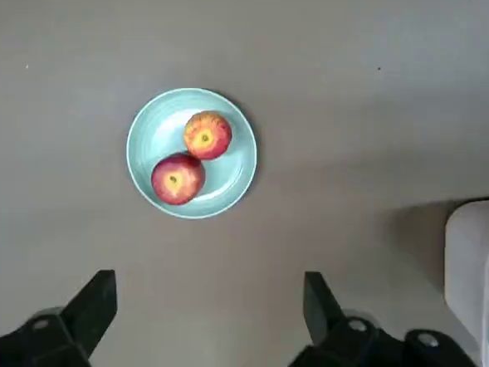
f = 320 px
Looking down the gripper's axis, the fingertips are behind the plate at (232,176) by 35.5 cm.
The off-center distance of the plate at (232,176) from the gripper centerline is 0.8 cm right.
